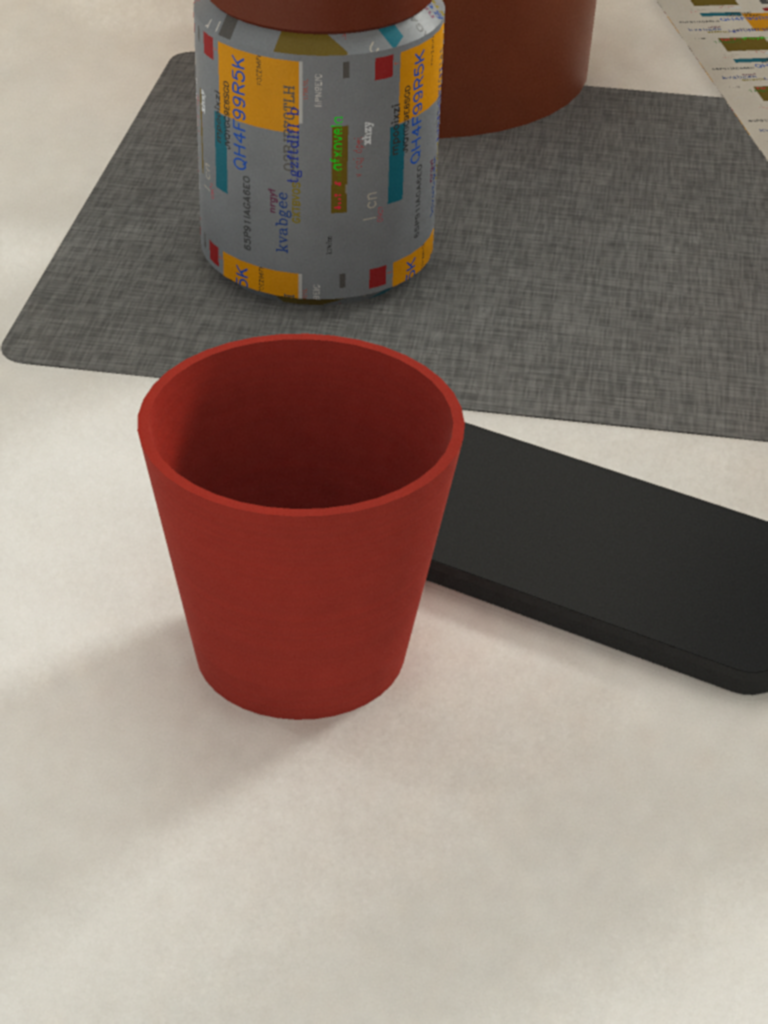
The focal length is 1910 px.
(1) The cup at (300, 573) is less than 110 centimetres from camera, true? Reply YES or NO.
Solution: YES
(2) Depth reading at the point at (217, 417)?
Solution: 53.2 centimetres
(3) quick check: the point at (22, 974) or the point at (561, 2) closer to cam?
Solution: the point at (22, 974)
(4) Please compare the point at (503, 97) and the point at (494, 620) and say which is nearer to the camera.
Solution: the point at (494, 620)
